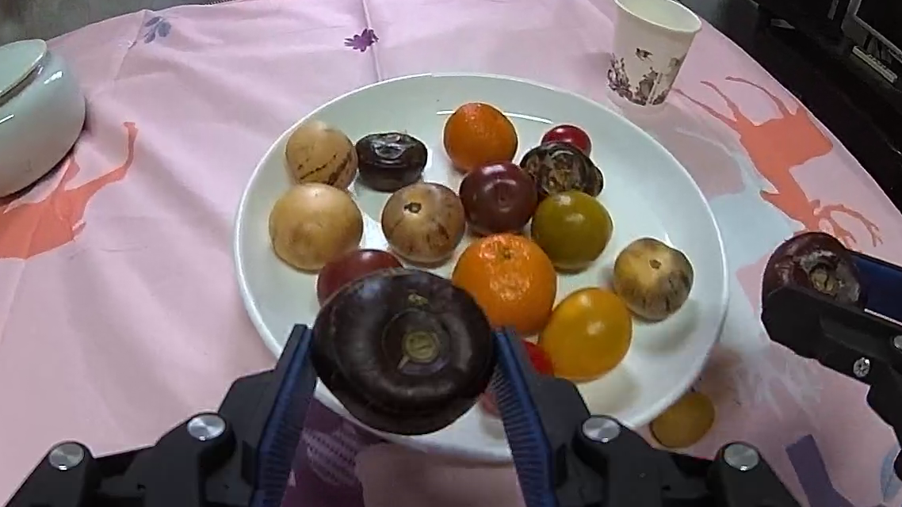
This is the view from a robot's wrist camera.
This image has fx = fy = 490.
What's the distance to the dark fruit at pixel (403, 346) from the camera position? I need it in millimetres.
104

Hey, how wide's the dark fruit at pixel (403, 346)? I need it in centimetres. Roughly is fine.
4

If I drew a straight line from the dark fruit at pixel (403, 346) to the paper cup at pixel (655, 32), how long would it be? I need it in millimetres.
305

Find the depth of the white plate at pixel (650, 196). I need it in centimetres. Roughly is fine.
27

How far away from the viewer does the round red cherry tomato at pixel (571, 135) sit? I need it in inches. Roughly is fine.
11

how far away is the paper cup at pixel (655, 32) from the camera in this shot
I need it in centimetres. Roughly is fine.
30

